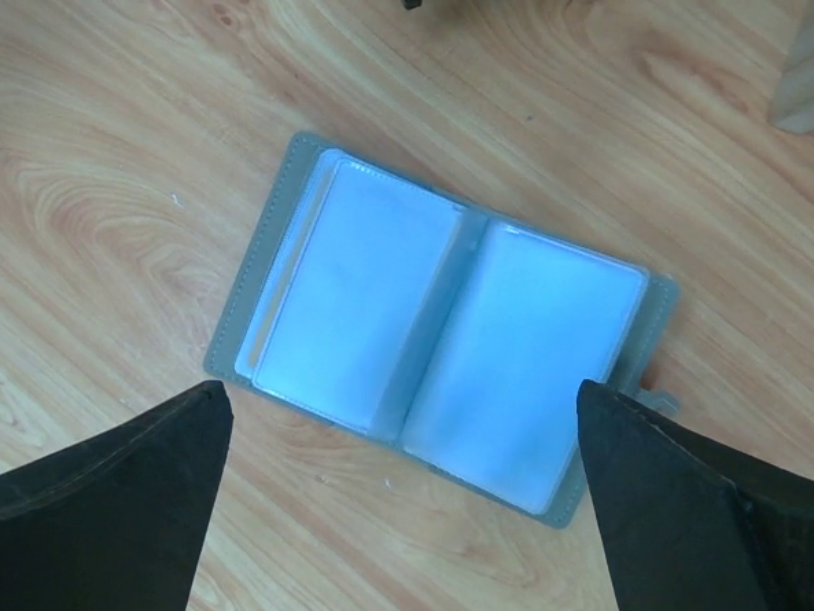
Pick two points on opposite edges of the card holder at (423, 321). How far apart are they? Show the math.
Real span ≈ 10.0 cm
Opposite edges: (392, 449), (488, 211)
Span in the image = √((488 - 392)² + (449 - 211)²) = 257 px
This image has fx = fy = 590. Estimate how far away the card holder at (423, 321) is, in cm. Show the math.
Distance = focal length · real span / span in the image = 590 · 10.0 / 257 = 23.0 cm
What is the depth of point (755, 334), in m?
0.232
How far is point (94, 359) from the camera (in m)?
0.245
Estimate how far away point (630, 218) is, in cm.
23.1
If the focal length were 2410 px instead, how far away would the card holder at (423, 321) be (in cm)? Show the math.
Distance = focal length · real span / span in the image = 2410 · 10.0 / 257 = 93.8 cm
